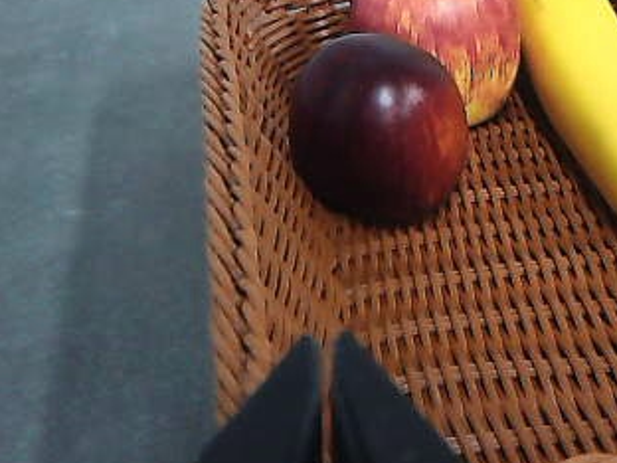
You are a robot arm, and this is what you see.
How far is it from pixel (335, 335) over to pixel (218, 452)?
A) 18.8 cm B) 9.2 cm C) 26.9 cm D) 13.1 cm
A) 18.8 cm
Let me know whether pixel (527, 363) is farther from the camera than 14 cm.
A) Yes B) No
A) Yes
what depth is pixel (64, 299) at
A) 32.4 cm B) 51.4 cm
A) 32.4 cm
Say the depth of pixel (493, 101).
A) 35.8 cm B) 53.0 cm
A) 35.8 cm
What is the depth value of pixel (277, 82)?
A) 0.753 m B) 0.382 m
B) 0.382 m
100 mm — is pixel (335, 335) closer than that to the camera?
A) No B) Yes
A) No
